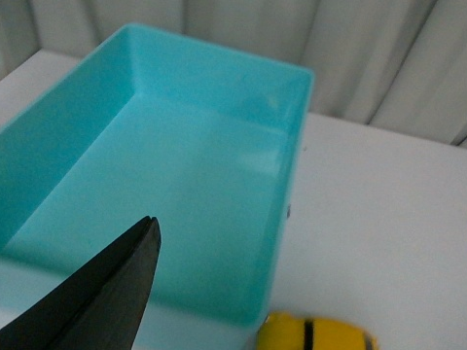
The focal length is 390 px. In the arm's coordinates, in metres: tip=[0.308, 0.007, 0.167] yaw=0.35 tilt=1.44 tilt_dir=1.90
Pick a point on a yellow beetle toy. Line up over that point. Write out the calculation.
Yellow beetle toy: pixel (319, 341)
Spot straight below the gripper: below the picture
Offset right in the picture ≈ 0.071 m
Offset up in the picture ≈ 0.071 m
Picture right, in the arm's axes = (cos(yaw), sin(yaw)) = (cos(0.35), sin(0.35)) = (0.939, 0.343)
Picture up, in the arm's axes = (-sin(yaw), cos(yaw)) = (-0.343, 0.939)
Move = offset right · picture right + offset up · picture up = 0.071 · (0.939, 0.343) + 0.071 · (-0.343, 0.939) = (0.042, 0.091) m
Goal = tip + move = (0.308, 0.007) + (0.042, 0.091) = (0.350, 0.098) m
Distance to move = √(0.042² + 0.091²) = 0.100 m
Lined up before moving (within 0.02 m)? 0.100 ≥ 0.02, so no
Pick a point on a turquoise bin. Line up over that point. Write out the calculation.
Turquoise bin: pixel (300, 85)
Spot straight below the gripper: below the picture
Offset right in the picture ≈ 0.052 m
Offset up in the picture ≈ 0.346 m
Picture right, in the arm's axes = (cos(yaw), sin(yaw)) = (cos(0.35), sin(0.35)) = (0.939, 0.343)
Picture up, in the arm's axes = (-sin(yaw), cos(yaw)) = (-0.343, 0.939)
Move = offset right · picture right + offset up · picture up = 0.052 · (0.939, 0.343) + 0.346 · (-0.343, 0.939) = (-0.070, 0.343) m
Goal = tip + move = (0.308, 0.007) + (-0.070, 0.343) = (0.238, 0.350) m
Distance to move = √((-0.070)² + 0.343²) = 0.350 m
Lined up before moving (within 0.02 m)? 0.350 ≥ 0.02, so no
